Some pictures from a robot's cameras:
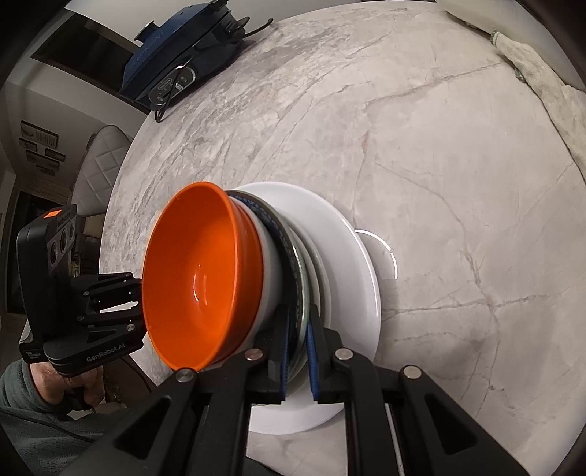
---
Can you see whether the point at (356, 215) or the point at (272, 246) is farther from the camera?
point at (356, 215)
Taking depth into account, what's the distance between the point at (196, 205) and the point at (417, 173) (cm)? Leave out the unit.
16.7
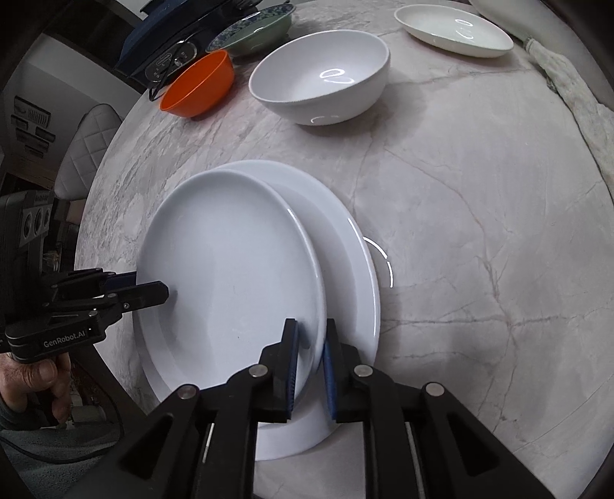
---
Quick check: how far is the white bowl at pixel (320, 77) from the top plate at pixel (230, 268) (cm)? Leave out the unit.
19.8
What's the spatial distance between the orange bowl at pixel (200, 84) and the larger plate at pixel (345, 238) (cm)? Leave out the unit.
23.0
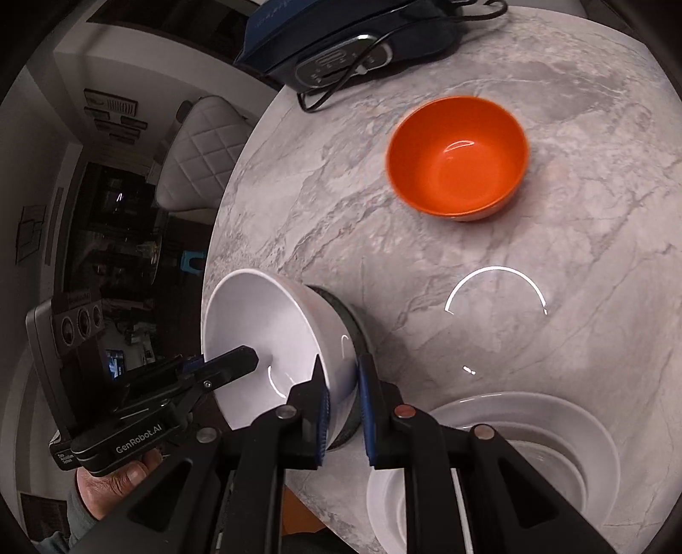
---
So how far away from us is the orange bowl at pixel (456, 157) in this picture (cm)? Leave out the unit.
18.6
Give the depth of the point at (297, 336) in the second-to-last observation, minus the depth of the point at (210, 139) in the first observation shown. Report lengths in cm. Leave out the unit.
-17.4
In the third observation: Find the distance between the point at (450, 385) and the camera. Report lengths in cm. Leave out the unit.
18.4
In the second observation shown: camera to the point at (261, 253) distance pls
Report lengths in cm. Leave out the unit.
14.6
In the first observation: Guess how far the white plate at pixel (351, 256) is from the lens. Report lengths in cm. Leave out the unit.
14.3
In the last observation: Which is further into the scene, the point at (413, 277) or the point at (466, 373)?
point at (413, 277)
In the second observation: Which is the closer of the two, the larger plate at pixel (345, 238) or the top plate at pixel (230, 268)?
larger plate
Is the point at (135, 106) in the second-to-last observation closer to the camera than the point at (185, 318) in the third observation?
Yes.
